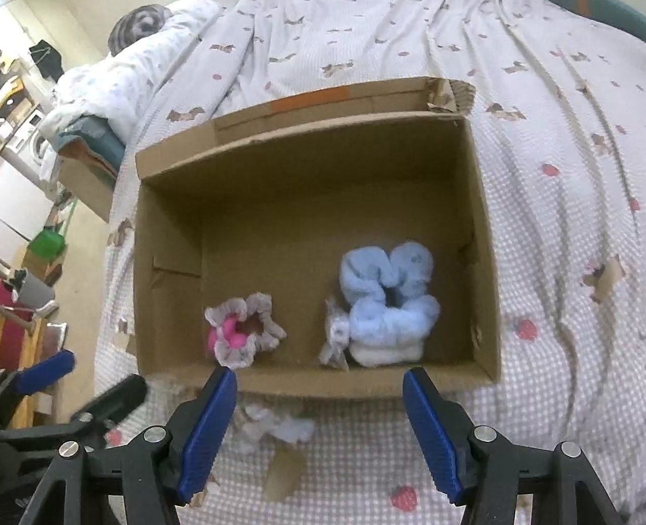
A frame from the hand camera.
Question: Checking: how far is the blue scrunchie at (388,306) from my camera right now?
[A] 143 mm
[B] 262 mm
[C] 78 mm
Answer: [B] 262 mm

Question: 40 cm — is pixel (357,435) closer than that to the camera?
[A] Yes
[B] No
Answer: [A] Yes

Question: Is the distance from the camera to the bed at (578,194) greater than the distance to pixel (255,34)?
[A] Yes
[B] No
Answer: [B] No

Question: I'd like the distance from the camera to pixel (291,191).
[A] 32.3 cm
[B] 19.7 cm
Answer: [A] 32.3 cm

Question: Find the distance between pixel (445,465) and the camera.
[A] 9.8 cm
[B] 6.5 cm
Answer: [B] 6.5 cm

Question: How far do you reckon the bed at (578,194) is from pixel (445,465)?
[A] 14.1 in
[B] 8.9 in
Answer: [A] 14.1 in

